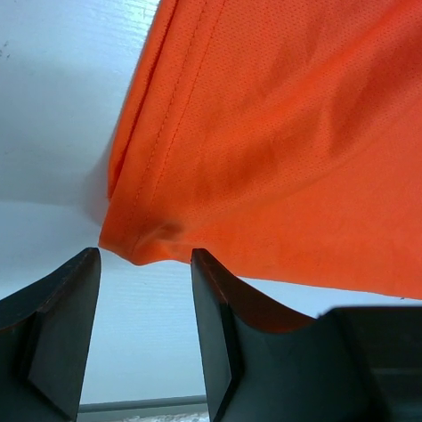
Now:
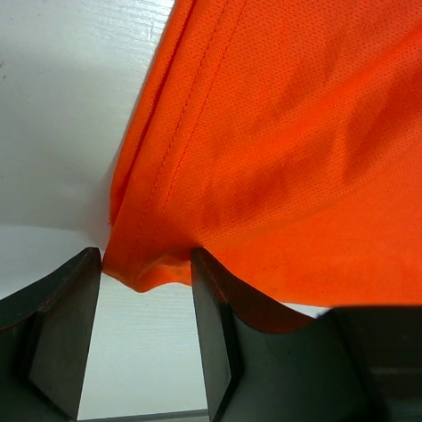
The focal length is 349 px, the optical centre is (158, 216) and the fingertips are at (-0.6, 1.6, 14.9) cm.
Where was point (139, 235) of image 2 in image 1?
[135, 209]
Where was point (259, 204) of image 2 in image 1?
[249, 178]
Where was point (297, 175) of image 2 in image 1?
[285, 151]
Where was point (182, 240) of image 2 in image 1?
[176, 214]
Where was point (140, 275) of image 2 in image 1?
[136, 247]
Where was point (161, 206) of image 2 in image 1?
[156, 180]
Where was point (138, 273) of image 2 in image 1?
[135, 245]
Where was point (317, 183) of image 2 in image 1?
[304, 159]
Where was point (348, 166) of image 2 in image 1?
[334, 142]
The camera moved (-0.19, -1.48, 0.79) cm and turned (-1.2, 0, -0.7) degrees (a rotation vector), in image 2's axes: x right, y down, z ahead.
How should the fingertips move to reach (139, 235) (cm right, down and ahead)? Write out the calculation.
Match in image 1: (135, 209)
Lens distortion: small
Corrected for the turn = (135, 209) rotated by (1.2, 0, 0.7) degrees = (135, 201)
Parallax in y = 201 - 235 = -34 px
Pixels from centre = 201 - 216 = -15 px
Depth = (focal length × move down - pixels from centre × move ahead) / parallax = (349 × (-1.48) - (-15) × 0.79) / (-34) = (-516.52 - (-11.85)) / (-34) = -504.67 / (-34) = 14.8 cm
Right of the camera = (x - centre x) × depth / focal length = (139 - 158) × 14.8 / 349 = -0.8 cm
Down from the camera = (y - centre y) × depth / focal length = (235 - 216) × 14.8 / 349 = 0.8 cm
From the fingertips = (right, down, depth) - fingertips = (-0.8, 0.8, 14.8) - (-0.6, 1.6, 14.9) = (-0.2, -0.8, -0.1) cm
Between the fingers? maybe
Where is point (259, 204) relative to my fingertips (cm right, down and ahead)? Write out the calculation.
Match in image 1: (249, 178)
Lens distortion: small
Corrected for the turn = (249, 178) rotated by (1.2, 0, 0.7) degrees = (250, 172)
Parallax in y = 172 - 204 = -32 px
Pixels from centre = 172 - 216 = -44 px
Depth = (focal length × move down - pixels from centre × move ahead) / parallax = (349 × (-1.48) - (-44) × 0.79) / (-32) = (-516.52 - (-34.76)) / (-32) = -481.76 / (-32) = 15.1 cm
Right of the camera = (x - centre x) × depth / focal length = (259 - 158) × 15.1 / 349 = 4.4 cm
Down from the camera = (y - centre y) × depth / focal length = (204 - 216) × 15.1 / 349 = -0.5 cm
From the fingertips = (right, down, depth) - fingertips = (4.4, -0.5, 15.1) - (-0.6, 1.6, 14.9) = (5.0, -2.1, 0.2) cm
Between the fingers? no
